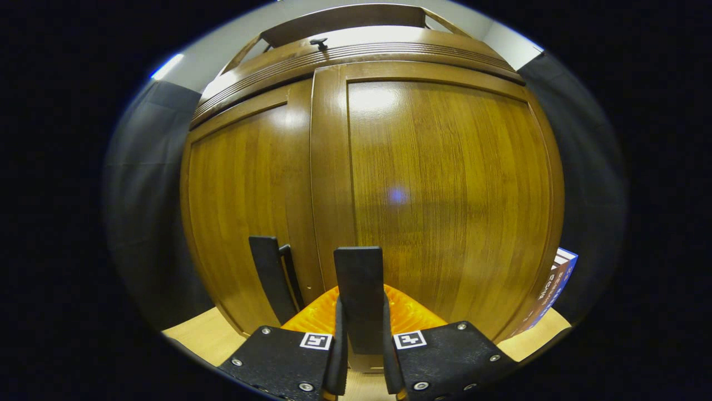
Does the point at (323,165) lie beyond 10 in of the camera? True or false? false
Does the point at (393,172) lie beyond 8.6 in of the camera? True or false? false
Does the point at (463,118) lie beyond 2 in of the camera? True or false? true
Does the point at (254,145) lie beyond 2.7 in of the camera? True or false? true
